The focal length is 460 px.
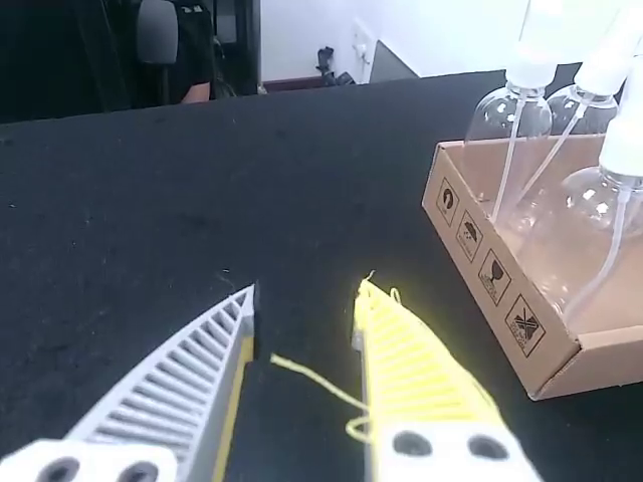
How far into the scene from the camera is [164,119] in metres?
0.345

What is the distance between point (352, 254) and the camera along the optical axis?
25.9cm

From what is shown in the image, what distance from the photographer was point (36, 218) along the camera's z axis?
264 millimetres

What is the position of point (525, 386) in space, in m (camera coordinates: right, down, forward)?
(0.099, 0.069, 0.209)

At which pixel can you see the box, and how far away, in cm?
(492, 276), 22.1 cm

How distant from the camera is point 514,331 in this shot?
211mm

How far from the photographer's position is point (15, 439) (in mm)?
180

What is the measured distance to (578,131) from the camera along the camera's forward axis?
23.7 cm

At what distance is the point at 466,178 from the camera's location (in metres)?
0.259

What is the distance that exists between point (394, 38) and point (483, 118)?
1.021 m

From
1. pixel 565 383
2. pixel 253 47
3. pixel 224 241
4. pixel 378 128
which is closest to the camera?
pixel 565 383

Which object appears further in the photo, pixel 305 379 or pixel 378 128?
pixel 378 128

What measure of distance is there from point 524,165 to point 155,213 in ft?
0.694

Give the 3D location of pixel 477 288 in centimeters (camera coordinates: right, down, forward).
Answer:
(8.7, 2.8, 23.6)

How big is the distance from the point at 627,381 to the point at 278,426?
0.157 m

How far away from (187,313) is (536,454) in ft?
0.540

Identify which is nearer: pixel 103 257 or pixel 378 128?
pixel 103 257

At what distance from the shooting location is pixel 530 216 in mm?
274
